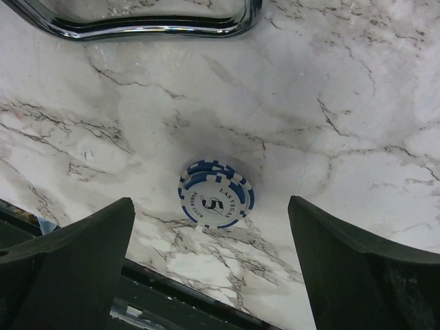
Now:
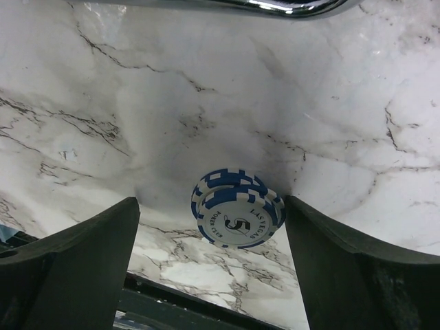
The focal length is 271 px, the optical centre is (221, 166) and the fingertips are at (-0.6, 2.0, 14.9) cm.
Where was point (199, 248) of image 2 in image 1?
[195, 238]
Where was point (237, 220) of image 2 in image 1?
[211, 200]
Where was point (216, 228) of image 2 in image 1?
[196, 208]
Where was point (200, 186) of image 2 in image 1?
[183, 174]
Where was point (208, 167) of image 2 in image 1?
[190, 159]
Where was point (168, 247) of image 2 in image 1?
[169, 237]
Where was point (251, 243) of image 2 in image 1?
[228, 222]
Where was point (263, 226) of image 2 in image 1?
[233, 205]
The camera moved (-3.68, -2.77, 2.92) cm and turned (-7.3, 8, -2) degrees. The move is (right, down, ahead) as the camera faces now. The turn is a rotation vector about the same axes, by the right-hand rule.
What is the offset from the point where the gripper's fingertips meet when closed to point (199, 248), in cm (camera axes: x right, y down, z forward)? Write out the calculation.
Same point in image 1: (195, 238)
Lens distortion: small
Without the rotation = (195, 238) rotated by (7.3, -8, 2) degrees = (155, 202)
Disparity in y = 202 - 248 = -46 px
Pixels from centre = 202 - 166 = 36 px
Depth = (focal length * move down - pixels from centre * move ahead) / disparity = (271 * (-2.77) - 36 * 2.92) / (-46) = (-750.67 - 105.12) / (-46) = -855.79 / (-46) = 18.6 cm
Right of the camera = (x - centre x) * depth / focal length = (199 - 221) * 18.6 / 271 = -1.5 cm
Down from the camera = (y - centre y) * depth / focal length = (248 - 166) * 18.6 / 271 = 5.6 cm
Offset = (right, down, depth) - fingertips = (-1.5, 5.6, 18.6) - (-0.6, 2.0, 14.9) = (-0.9, 3.6, 3.7) cm
Between the fingers? no
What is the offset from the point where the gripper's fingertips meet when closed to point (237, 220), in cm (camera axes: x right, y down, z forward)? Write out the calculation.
Same point in image 1: (211, 200)
Lens distortion: small
Without the rotation = (211, 200) rotated by (7.3, -8, 2) degrees = (172, 164)
Disparity in x = 172 - 237 = -65 px
Pixels from centre = 172 - 221 = -49 px
Depth = (focal length * move right - pixels from centre * move ahead) / disparity = (271 * (-3.68) - (-49) * 2.92) / (-65) = (-997.28 - (-143.08)) / (-65) = -854.2 / (-65) = 13.1 cm
Right of the camera = (x - centre x) * depth / focal length = (237 - 221) * 13.1 / 271 = 0.8 cm
Down from the camera = (y - centre y) * depth / focal length = (220 - 166) * 13.1 / 271 = 2.6 cm
Offset = (right, down, depth) - fingertips = (0.8, 2.6, 13.1) - (-0.6, 2.0, 14.9) = (1.4, 0.6, -1.8) cm
Between the fingers? yes
